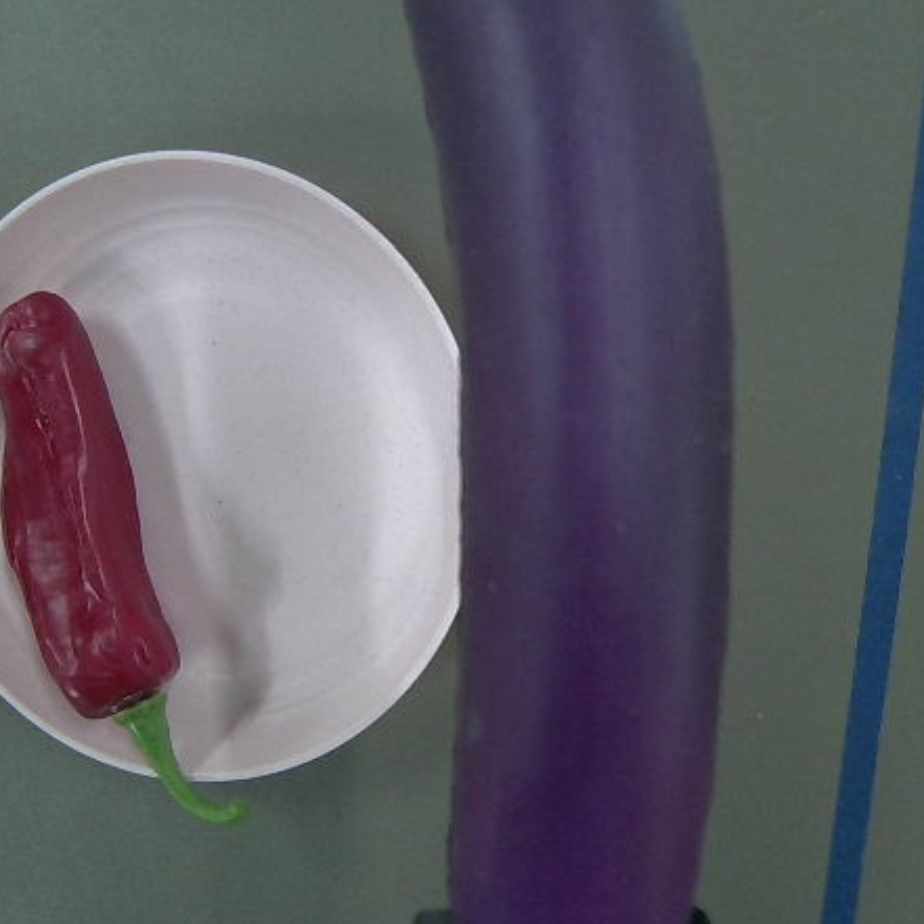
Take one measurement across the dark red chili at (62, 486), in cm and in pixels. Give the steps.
Actual span: about 15.9 cm
Edge pixels: (4, 309), (154, 767)
Span in pixels = sqrt((154 - 4)^2 + (767 - 309)^2) = 482 px
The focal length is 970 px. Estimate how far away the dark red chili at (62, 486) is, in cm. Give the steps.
Distance from the camera = focal length * actual span / span in pixels = 970 * 15.9 / 482 = 32.0 cm
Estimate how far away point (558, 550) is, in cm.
8.9
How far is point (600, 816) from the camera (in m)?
0.10
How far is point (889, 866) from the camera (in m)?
0.30
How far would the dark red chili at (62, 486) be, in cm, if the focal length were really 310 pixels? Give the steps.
Distance from the camera = focal length * actual span / span in pixels = 310 * 15.9 / 482 = 10.2 cm
